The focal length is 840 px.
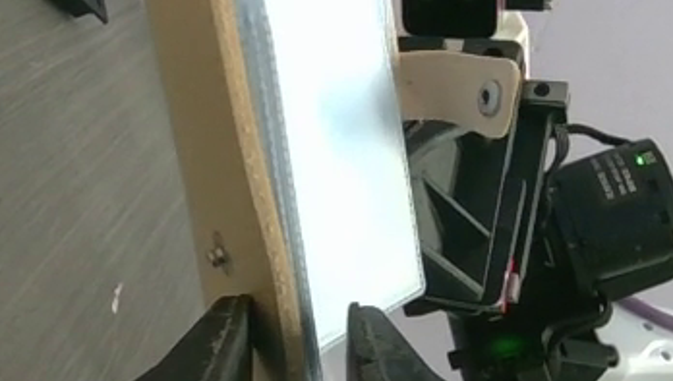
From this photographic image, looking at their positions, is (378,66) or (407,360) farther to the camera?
(378,66)

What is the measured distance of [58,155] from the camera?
482 mm

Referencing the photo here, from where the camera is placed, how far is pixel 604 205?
1.207ft

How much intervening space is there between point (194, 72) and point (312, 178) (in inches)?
1.06

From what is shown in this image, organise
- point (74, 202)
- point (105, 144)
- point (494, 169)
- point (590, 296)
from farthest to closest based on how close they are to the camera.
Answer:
point (105, 144) → point (74, 202) → point (590, 296) → point (494, 169)

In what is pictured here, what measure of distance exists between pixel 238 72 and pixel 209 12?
0.40 inches

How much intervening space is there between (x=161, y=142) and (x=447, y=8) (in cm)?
35.0

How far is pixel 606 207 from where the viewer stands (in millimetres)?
368

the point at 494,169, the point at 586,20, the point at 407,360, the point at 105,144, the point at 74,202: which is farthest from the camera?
the point at 586,20

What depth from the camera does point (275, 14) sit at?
135mm

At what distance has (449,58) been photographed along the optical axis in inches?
9.55

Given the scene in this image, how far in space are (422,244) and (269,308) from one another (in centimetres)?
12.6

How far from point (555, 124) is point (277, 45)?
21.7 cm

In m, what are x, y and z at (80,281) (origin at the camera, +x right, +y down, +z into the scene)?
(-0.142, 0.050, 0.458)

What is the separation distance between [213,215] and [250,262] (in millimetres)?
11

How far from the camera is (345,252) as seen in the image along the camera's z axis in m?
0.153

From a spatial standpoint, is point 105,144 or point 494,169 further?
point 105,144

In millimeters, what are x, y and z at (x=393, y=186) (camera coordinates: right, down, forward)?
(11, -1, 164)

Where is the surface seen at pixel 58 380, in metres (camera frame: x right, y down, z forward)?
(-0.136, 0.093, 0.403)

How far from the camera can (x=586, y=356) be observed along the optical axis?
1.373 ft

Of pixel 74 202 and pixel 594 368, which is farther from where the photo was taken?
pixel 74 202

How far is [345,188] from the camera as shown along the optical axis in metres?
0.152

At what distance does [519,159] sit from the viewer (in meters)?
0.315
